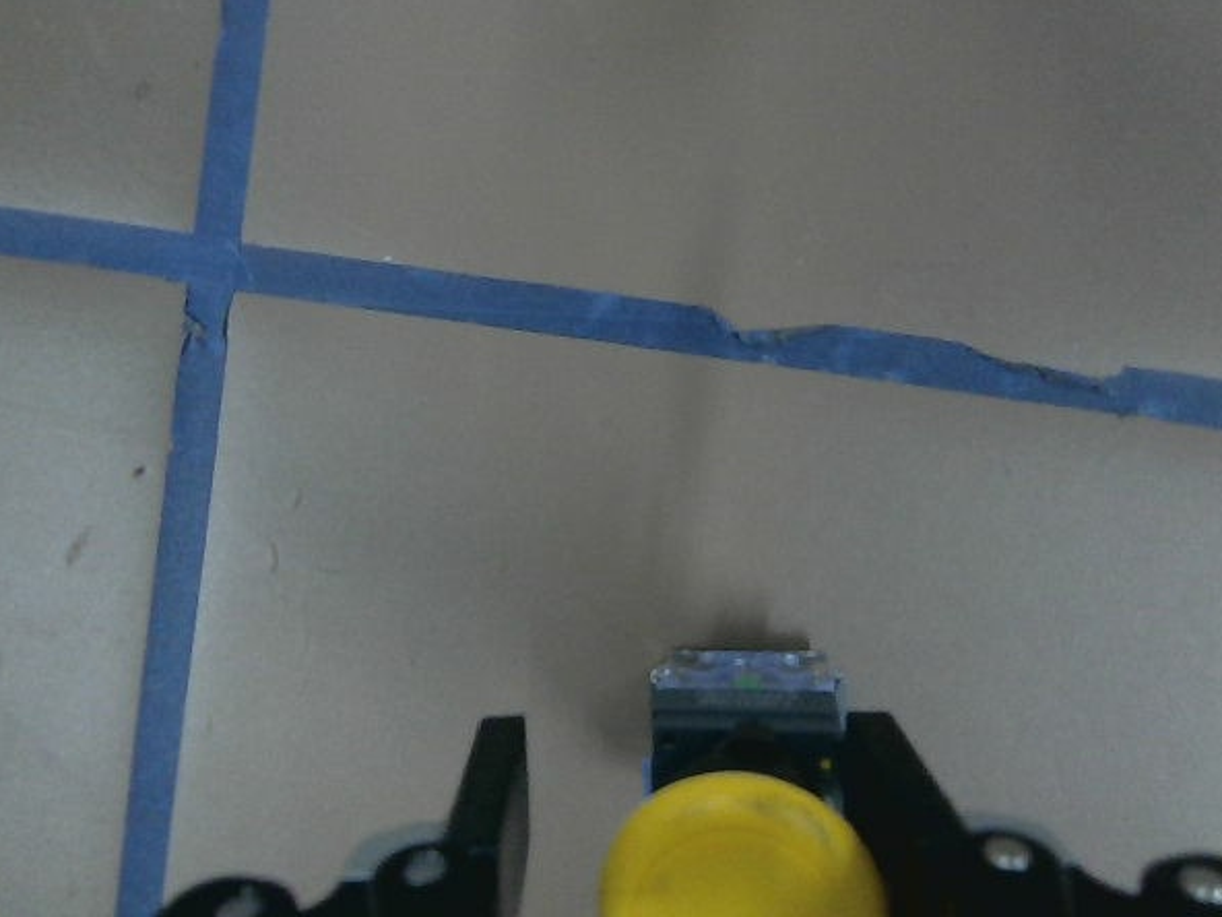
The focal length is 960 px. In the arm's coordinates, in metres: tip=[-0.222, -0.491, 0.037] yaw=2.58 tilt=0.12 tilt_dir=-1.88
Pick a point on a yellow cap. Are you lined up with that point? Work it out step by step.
Yellow cap: at (721, 843)
Where the gripper would land: (683, 767)
Offset right in the image ≈ 0.004 m
Offset up in the image ≈ 0.000 m
Image right, in the arm's axes = (cos(yaw), sin(yaw)) = (cos(2.58), sin(2.58)) = (-0.846, 0.533)
Image up, in the arm's axes = (-sin(yaw), cos(yaw)) = (-0.533, -0.846)
Move = offset right × image right + offset up × image up = 0.004 × (-0.846, 0.533) + 0.000 × (-0.533, -0.846) = (-0.003, 0.002) m
New position = tip + move = (-0.222, -0.491) + (-0.003, 0.002) = (-0.225, -0.489) m
Distance to move = √((-0.003)² + 0.002²) = 0.004 m
Lined up (within 0.02 m)? 0.004 < 0.02, so yes
